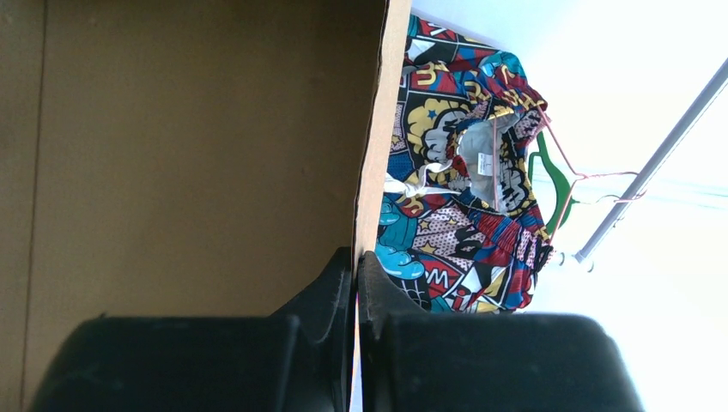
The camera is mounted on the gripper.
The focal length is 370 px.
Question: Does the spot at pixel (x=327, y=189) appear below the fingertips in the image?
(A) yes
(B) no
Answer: (B) no

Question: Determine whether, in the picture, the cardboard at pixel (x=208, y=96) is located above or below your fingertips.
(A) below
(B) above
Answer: (B) above

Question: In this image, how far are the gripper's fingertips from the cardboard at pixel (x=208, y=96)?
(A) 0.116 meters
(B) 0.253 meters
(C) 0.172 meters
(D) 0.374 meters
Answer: (A) 0.116 meters

